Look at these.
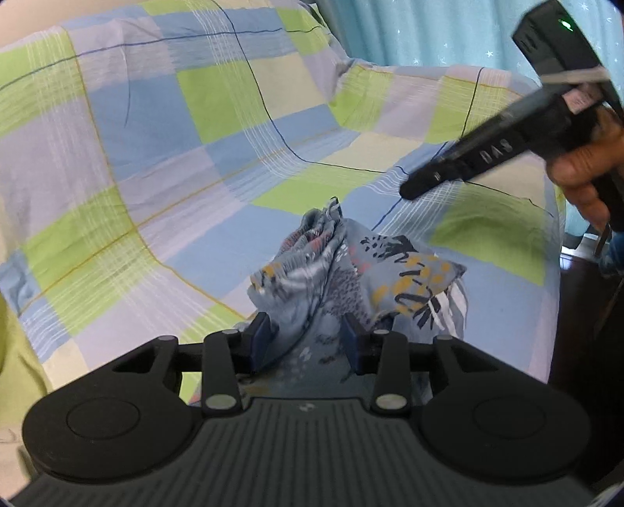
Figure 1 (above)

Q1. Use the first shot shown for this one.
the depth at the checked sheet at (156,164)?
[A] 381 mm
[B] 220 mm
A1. A

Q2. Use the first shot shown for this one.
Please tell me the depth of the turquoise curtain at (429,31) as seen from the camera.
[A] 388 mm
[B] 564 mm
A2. B

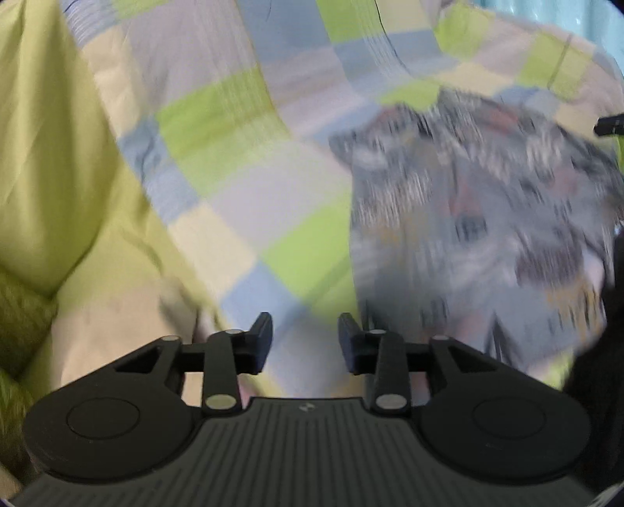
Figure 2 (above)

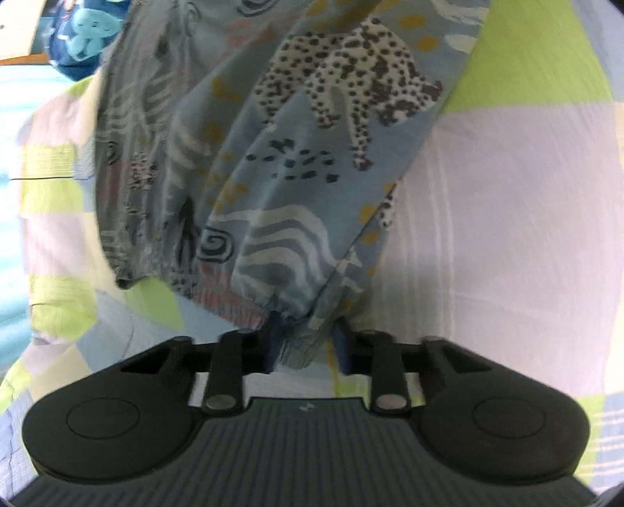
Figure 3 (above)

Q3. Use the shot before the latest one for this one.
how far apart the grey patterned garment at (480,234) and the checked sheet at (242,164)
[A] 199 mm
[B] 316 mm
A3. B

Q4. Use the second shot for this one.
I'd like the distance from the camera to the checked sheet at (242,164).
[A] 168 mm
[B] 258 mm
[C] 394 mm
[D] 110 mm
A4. C

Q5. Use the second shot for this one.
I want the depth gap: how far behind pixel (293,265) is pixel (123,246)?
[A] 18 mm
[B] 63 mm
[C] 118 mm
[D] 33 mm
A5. C

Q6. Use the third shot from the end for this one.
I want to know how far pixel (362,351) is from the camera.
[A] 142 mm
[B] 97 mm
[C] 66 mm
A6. B

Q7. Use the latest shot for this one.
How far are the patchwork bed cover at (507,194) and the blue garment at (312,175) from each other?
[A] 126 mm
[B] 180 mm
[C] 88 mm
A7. C

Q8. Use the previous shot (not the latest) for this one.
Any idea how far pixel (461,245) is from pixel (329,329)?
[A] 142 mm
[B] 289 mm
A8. A

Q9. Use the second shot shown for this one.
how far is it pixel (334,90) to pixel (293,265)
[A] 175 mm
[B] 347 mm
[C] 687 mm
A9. B

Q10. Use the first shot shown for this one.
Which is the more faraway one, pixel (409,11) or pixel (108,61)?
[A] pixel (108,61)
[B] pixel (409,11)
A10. B

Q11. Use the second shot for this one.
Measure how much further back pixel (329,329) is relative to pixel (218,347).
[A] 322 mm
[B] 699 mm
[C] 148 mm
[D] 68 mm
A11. C

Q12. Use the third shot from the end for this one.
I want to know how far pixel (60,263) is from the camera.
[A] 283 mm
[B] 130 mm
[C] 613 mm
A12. A

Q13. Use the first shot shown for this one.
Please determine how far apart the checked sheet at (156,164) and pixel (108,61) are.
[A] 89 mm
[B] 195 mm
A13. B

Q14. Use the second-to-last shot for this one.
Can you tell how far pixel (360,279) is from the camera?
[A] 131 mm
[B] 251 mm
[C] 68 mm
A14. B

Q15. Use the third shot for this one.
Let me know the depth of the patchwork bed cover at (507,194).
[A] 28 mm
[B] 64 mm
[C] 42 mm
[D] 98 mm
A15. D

